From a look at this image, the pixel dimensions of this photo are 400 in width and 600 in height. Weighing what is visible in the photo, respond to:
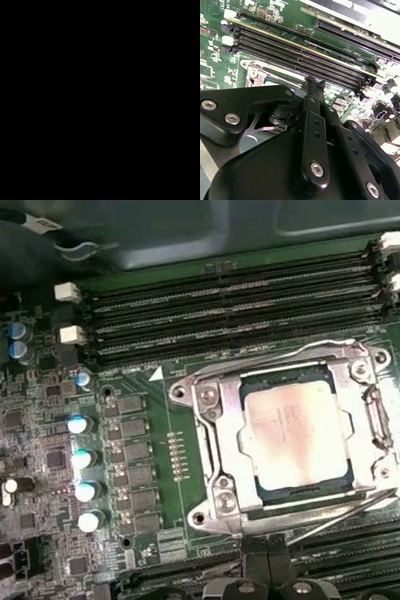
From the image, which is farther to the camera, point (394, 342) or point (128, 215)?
point (394, 342)

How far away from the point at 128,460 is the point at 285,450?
67 millimetres

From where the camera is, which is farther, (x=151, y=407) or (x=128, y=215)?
(x=151, y=407)

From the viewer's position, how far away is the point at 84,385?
19.9 centimetres

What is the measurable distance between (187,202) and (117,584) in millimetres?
153

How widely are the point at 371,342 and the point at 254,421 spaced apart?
0.068 metres

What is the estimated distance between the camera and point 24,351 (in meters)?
0.202

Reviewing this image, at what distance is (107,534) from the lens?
196mm

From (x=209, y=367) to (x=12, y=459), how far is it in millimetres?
95

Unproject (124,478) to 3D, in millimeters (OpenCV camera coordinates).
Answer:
(-33, 34, 197)

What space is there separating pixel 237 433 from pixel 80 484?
6.9 centimetres

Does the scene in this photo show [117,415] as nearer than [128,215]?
No

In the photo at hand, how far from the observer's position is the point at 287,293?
20.4 cm

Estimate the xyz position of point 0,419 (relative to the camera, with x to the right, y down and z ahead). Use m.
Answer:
(-0.089, 0.008, 0.206)

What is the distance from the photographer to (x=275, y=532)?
19.0 centimetres

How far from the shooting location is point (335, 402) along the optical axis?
192 mm

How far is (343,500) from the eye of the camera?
0.619 feet

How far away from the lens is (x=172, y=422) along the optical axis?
20.1cm

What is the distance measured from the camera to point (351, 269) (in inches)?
8.14

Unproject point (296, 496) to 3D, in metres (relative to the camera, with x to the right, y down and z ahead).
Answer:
(0.041, 0.041, 0.190)
